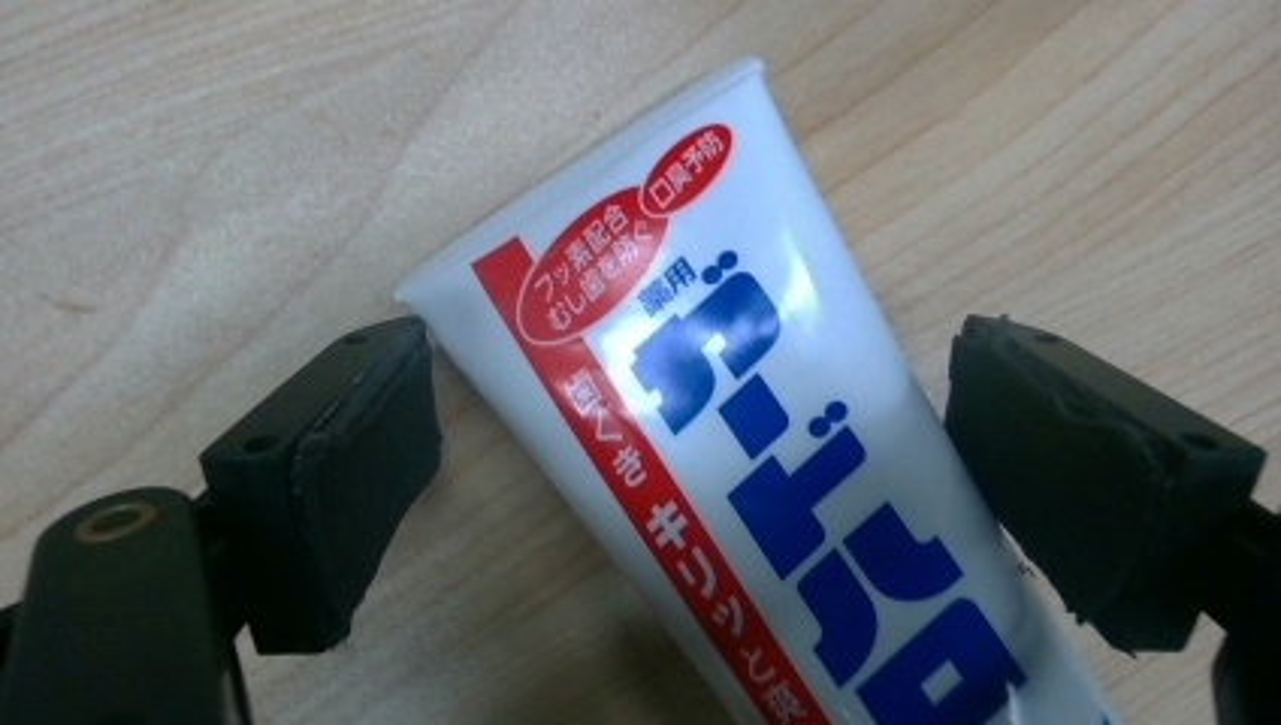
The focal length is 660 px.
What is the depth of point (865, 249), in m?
0.109
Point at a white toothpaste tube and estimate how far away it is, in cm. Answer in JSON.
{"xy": [651, 309], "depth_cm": 8.5}
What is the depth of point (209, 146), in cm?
9.9
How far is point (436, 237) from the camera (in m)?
0.102
